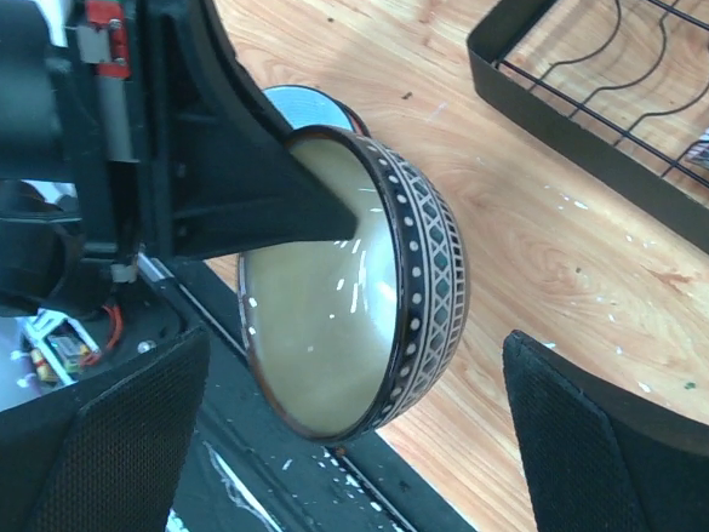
Of the spot at <312, 266> and the spot at <676, 81>, the one in front from the camera's view is the spot at <312, 266>.
The offset in depth of the spot at <21, 56> relative to the spot at <23, 456> is 0.078 m.
The spot at <84, 502> appears at a camera distance of 0.089 m.
From where the picture was taken, the spot at <617, 407> is about 0.087 m away.
